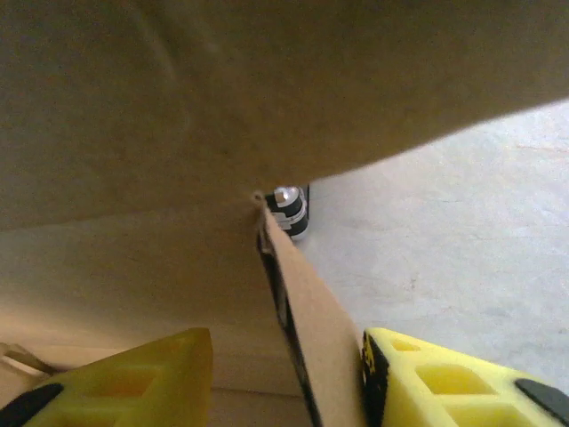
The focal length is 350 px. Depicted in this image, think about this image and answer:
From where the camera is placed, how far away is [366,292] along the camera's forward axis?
0.838ft

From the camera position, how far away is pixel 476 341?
0.213m

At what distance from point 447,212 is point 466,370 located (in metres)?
0.237

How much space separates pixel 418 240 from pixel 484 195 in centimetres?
6.9

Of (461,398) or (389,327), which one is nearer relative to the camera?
(461,398)

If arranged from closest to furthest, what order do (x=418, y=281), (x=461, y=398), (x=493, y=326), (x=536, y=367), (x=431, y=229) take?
(x=461, y=398) → (x=536, y=367) → (x=493, y=326) → (x=418, y=281) → (x=431, y=229)

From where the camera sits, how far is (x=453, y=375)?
71 millimetres

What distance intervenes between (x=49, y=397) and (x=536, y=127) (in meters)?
0.388

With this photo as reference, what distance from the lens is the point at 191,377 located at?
75mm

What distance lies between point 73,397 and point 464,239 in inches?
10.45

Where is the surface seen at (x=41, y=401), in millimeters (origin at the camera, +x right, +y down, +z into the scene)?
(-41, 32, 60)

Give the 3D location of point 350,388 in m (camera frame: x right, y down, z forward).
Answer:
(0.016, 0.039, 0.078)

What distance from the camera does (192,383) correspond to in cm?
7.5

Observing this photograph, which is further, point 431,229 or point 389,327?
point 431,229

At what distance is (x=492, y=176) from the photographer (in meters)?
0.291

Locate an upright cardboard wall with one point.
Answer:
(311,320)

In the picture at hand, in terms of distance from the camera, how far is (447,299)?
0.772ft

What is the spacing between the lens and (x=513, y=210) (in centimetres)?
26.5
